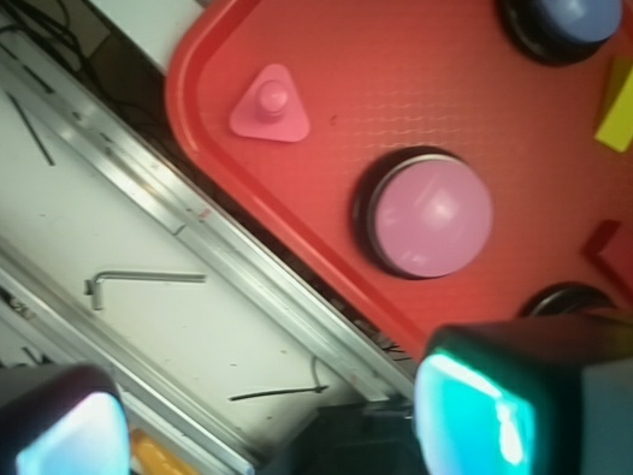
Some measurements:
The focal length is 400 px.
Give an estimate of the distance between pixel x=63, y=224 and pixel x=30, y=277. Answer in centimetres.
4.2
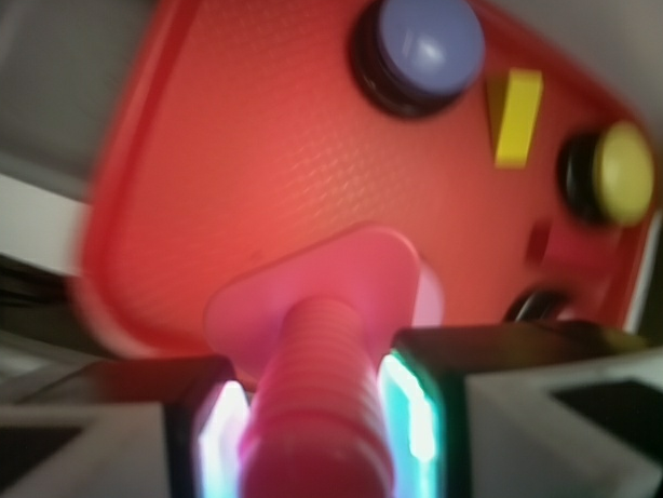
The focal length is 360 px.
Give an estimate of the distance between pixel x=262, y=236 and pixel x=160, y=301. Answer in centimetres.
7.4
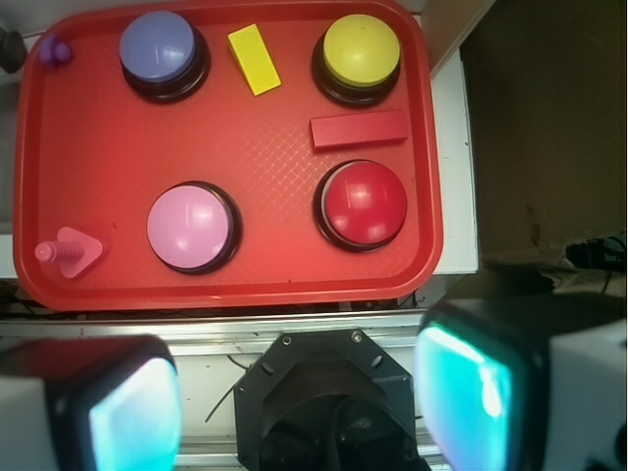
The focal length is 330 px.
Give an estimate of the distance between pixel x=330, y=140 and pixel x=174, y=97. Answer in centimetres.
15.6
